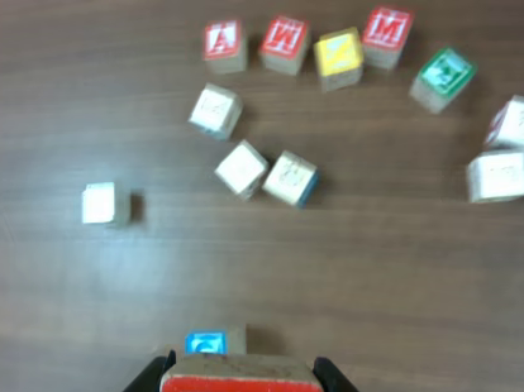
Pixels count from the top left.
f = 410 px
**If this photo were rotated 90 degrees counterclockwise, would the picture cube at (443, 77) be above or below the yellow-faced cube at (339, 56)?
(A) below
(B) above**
B

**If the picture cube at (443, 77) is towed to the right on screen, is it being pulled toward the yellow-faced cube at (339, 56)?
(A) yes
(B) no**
B

